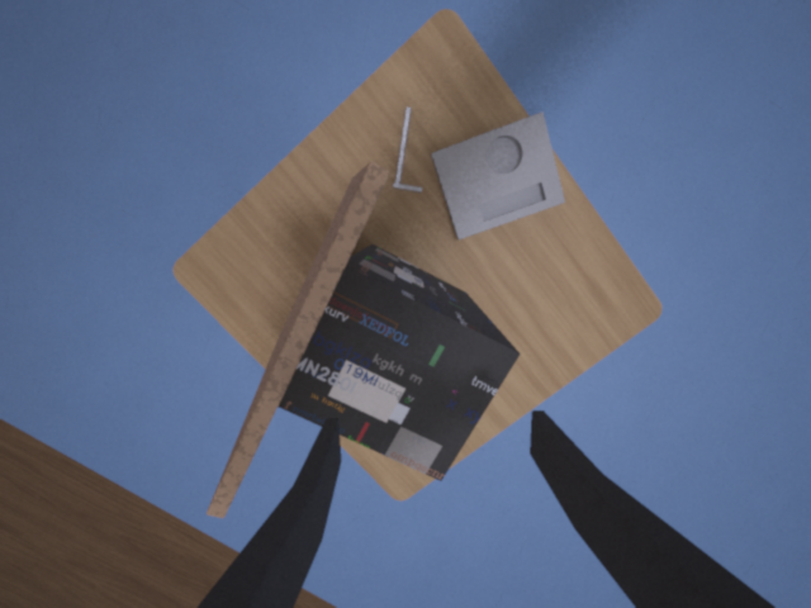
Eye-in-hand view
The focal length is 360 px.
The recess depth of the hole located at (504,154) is 7 mm.
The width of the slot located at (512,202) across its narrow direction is 13 mm.
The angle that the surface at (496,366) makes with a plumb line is 90 degrees.
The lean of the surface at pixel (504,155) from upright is 90 degrees.
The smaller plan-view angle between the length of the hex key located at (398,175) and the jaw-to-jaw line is 79 degrees.
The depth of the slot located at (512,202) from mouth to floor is 6 mm.
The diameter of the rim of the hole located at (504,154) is 26 mm.
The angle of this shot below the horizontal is 77 degrees.
